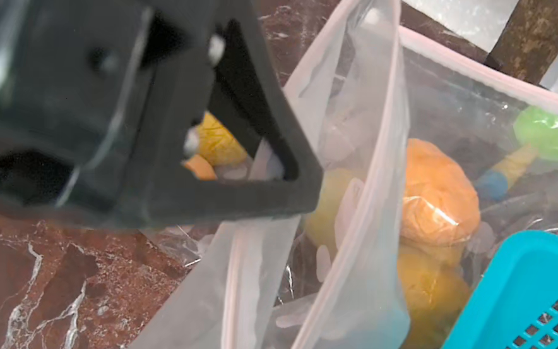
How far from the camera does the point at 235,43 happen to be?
11.2cm

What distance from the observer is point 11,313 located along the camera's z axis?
0.309m

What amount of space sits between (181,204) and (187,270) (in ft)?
0.903

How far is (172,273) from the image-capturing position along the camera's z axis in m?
0.346

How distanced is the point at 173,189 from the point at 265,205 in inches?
1.52

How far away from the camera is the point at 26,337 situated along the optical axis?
0.978 feet

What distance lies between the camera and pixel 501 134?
1.079ft

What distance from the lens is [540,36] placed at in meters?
0.406

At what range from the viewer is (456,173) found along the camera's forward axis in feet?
0.976

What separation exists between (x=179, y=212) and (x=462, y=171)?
261 mm

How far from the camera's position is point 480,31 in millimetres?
630

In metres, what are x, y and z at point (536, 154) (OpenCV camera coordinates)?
(0.180, -0.010, 0.311)

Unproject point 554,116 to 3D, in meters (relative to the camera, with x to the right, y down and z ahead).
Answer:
(0.191, -0.034, 0.314)

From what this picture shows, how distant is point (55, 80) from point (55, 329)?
320 millimetres

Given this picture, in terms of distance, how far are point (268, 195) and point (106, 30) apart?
7.6cm

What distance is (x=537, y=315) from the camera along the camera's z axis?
285mm

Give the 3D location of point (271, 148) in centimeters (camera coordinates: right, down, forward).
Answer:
(-0.3, -0.6, 13.6)

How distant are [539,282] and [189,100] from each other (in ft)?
0.900
